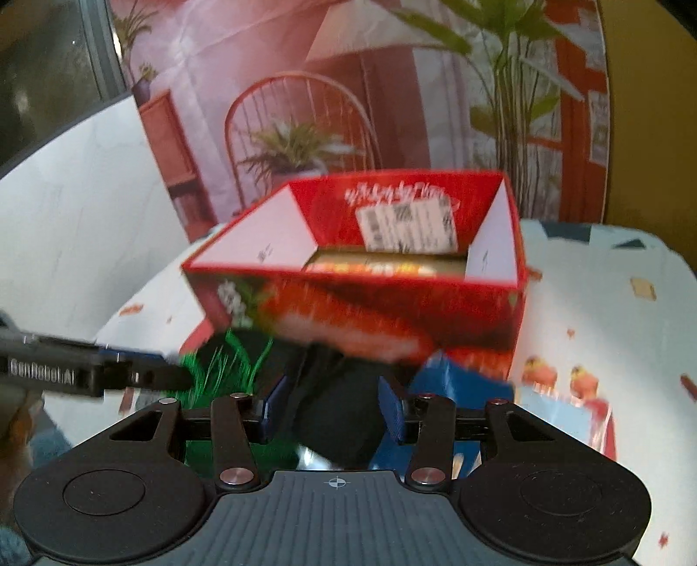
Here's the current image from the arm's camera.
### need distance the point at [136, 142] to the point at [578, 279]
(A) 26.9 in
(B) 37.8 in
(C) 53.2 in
(C)

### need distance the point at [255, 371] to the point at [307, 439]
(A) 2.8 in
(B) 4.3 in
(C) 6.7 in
(A)

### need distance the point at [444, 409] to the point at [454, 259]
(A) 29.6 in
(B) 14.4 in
(B)

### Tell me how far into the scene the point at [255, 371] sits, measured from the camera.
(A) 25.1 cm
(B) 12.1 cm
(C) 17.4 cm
(A)

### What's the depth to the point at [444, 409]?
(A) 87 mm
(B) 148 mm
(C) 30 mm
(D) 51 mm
(A)

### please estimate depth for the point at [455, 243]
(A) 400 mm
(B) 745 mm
(A)

